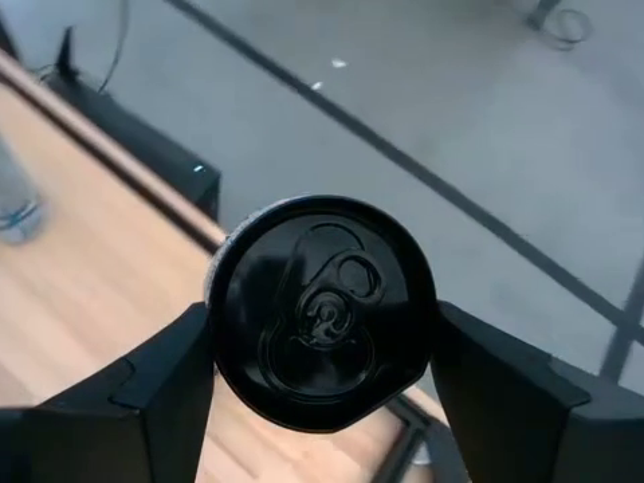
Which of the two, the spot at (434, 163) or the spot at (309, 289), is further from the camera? the spot at (434, 163)
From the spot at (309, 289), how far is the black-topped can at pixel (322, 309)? about 0.6 cm
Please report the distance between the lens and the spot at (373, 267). about 10.7 cm
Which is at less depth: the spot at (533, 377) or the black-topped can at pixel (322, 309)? the spot at (533, 377)
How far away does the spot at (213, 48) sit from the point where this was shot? about 175.3 cm
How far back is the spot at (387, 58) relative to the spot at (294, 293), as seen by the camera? about 190.4 cm
